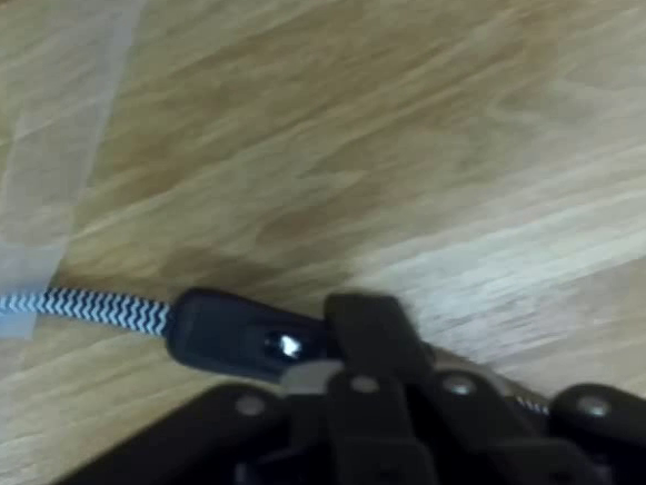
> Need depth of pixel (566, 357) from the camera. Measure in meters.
0.196
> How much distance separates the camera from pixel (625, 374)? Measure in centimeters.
19.8
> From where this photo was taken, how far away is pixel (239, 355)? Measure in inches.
6.9
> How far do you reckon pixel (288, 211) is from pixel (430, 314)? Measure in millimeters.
41
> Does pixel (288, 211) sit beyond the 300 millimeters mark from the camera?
No.
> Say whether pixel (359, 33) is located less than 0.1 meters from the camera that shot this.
No.
